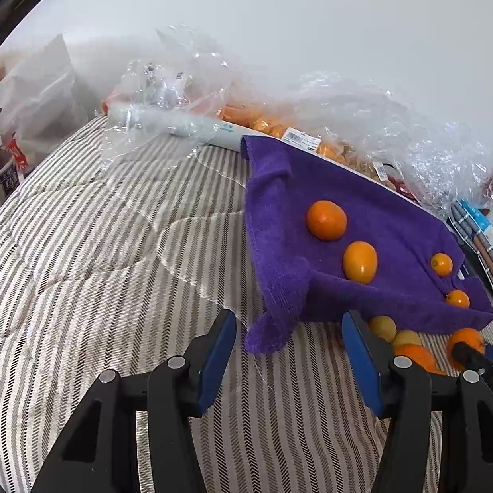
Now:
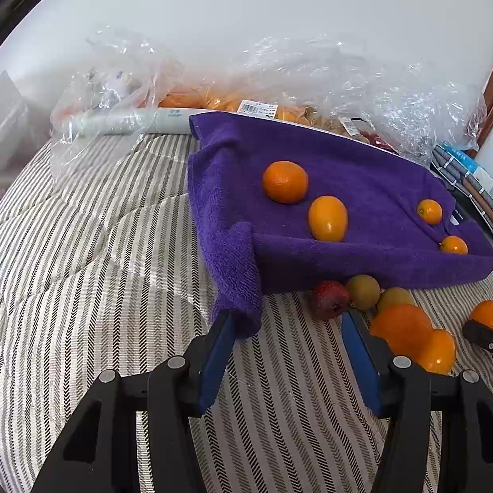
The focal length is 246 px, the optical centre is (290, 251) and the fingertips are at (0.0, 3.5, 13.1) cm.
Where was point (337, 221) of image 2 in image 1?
[369, 266]
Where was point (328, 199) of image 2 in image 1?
[363, 244]
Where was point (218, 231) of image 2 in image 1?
[273, 259]
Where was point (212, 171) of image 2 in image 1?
[268, 199]
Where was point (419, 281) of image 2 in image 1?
[427, 326]
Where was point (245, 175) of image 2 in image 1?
[291, 207]
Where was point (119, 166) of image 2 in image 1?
[169, 168]
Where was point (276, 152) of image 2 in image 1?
[316, 188]
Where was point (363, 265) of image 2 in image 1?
[388, 308]
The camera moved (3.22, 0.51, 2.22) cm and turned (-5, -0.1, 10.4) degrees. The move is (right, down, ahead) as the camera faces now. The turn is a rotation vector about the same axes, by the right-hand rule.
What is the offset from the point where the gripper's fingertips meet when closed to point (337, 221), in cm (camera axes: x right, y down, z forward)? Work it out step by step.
Match in image 1: (369, 266)
Lens distortion: too large to triangulate
Depth ≈ 17.8 cm
Right of the camera = (x − centre x) × depth / focal length = (337 − 290) × 17.8 / 246 = 3.4 cm
Down from the camera = (y − centre y) × depth / focal length = (221 − 251) × 17.8 / 246 = -2.2 cm
From the fingertips = (right, down, depth) − fingertips = (3.4, -2.2, 17.8) − (0.0, 3.5, 13.1) = (3.4, -5.7, 4.7) cm
Is that point where the fingertips would close? no
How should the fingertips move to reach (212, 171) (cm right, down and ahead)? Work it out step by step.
Match in image 1: (268, 199)
Lens distortion: too large to triangulate
Depth ≈ 16.4 cm
Right of the camera ≈ -5.6 cm
Down from the camera ≈ -5.7 cm
From the fingertips = (right, down, depth) − fingertips = (-5.6, -5.7, 16.4) − (0.0, 3.5, 13.1) = (-5.6, -9.2, 3.3) cm
Is that point where the fingertips would close? no
